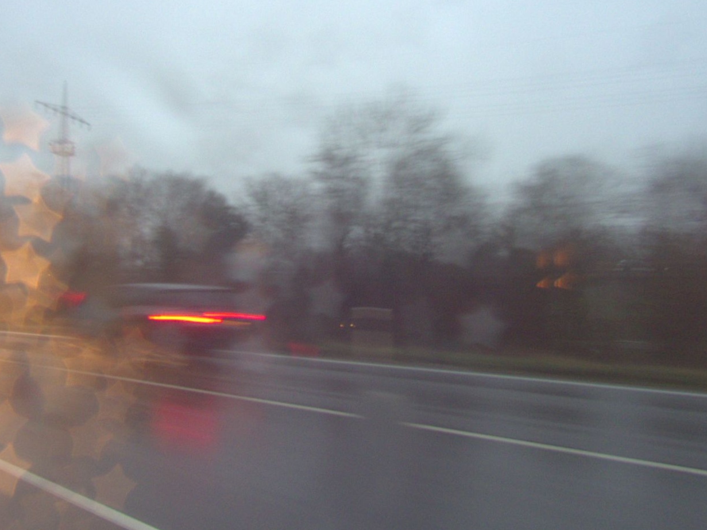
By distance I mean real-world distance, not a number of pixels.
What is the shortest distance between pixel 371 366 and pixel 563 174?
823 inches

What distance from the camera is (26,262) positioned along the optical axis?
1436 inches

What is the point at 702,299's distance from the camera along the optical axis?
15.0 meters

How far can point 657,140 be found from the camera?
80.5ft

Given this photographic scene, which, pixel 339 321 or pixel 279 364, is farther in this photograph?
pixel 339 321

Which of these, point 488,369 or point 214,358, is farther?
point 488,369

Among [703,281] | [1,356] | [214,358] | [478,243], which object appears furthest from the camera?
[478,243]

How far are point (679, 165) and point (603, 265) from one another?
496 cm

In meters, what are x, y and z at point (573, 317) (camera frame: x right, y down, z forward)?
(5.89, 1.39, 16.26)

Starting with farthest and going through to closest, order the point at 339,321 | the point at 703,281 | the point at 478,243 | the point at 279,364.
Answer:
the point at 478,243, the point at 339,321, the point at 703,281, the point at 279,364

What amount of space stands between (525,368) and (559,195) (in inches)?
433

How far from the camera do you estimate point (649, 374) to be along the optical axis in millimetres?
9525

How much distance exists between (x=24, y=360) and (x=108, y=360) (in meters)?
1.79

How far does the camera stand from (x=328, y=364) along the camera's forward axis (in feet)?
32.3

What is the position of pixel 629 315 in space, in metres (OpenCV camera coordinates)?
(7.42, 1.35, 16.49)

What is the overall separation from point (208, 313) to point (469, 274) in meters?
13.8

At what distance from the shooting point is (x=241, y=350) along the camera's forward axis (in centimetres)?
936

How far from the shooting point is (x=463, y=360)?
1142 cm

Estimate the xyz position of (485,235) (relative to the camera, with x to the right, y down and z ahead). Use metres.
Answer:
(4.76, -1.02, 21.75)

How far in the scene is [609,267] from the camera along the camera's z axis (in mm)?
19189

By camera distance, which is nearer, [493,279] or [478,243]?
[493,279]

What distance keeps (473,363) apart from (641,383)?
9.24 feet

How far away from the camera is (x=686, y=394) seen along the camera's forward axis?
8242mm
